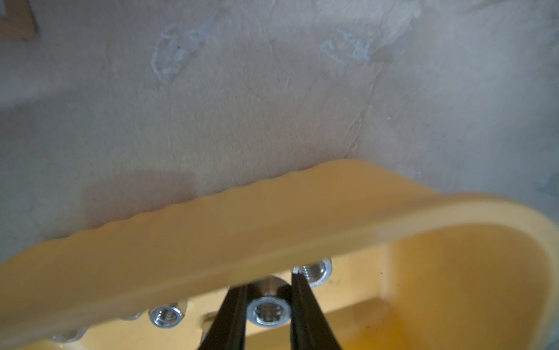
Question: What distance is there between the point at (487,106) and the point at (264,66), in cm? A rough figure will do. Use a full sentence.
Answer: Going straight from the point at (487,106) to the point at (264,66) covers 12 cm.

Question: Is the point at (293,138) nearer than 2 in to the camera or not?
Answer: nope

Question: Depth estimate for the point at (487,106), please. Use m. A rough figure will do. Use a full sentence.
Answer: The point at (487,106) sits 0.11 m from the camera.

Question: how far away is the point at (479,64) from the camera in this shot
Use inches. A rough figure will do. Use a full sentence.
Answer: Relative to the camera, the point at (479,64) sits at a depth of 4 in.

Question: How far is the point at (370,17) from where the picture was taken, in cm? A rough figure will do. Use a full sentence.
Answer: From where the picture was taken, the point at (370,17) is about 8 cm away.

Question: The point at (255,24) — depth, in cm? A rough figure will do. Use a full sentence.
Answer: The distance from the camera to the point at (255,24) is 8 cm.

